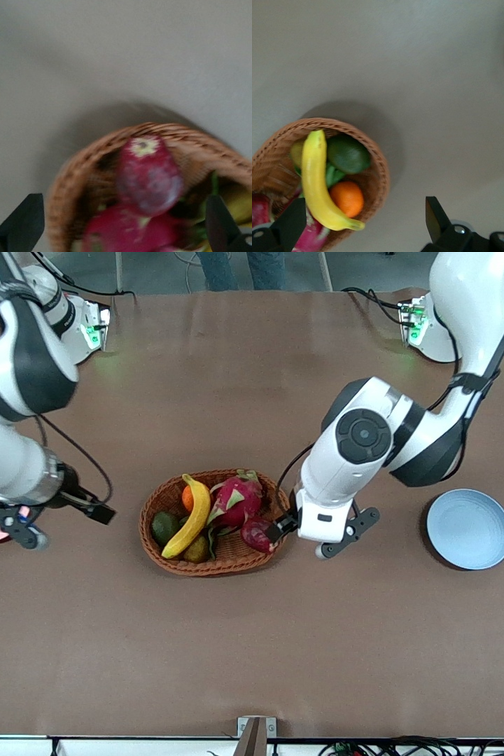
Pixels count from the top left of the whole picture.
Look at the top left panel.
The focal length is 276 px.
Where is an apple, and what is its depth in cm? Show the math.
Pixel: (148, 174)
Edge pixels: (126, 144), (166, 210)
Apparent span = √((166 − 126)² + (210 − 144)²) = 77 px
True span ≈ 7.8 cm
Distance = focal length × true span / apparent span = 276 × 7.8 / 77 = 28.0 cm
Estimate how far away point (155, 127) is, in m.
0.283
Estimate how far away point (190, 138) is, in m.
0.292
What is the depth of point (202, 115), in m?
0.368
